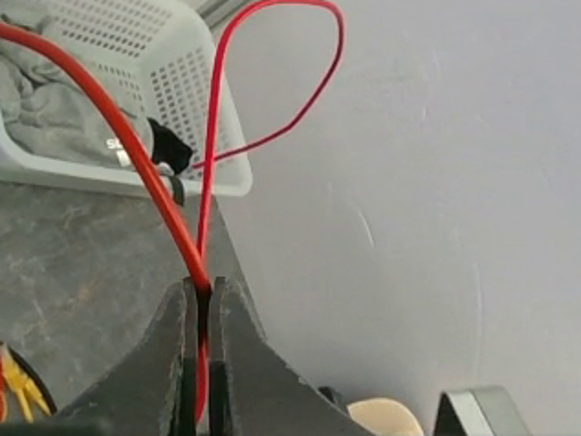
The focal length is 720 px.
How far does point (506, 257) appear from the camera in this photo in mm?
810

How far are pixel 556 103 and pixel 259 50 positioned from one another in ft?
1.266

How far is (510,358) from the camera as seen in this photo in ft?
2.664

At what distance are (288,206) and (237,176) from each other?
0.418 feet

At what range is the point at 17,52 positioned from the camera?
2.240ft

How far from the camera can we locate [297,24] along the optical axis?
93.4 centimetres

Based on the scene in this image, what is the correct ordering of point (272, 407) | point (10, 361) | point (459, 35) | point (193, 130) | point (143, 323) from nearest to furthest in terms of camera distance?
point (272, 407), point (10, 361), point (143, 323), point (459, 35), point (193, 130)

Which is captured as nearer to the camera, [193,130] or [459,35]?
[459,35]

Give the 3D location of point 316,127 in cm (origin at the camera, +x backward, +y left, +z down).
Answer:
(-92.6, -3.1, -11.6)

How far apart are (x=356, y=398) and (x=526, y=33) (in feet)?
1.544

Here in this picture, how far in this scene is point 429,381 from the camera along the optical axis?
33.89 inches

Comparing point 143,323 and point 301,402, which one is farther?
point 143,323

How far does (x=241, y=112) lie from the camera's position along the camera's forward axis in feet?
3.236

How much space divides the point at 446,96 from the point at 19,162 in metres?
0.486

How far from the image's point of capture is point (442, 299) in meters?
0.849

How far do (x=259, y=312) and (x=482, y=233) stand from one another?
31.9 cm

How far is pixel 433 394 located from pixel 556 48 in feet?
1.336

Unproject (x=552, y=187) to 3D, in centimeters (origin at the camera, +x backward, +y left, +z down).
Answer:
(-78.2, -27.2, -3.2)

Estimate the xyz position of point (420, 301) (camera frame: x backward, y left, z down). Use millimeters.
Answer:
(-862, -150, 97)

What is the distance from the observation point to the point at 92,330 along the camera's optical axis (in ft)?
2.319

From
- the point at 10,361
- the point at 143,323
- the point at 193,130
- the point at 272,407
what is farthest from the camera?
the point at 193,130

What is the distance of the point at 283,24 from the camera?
0.946 metres
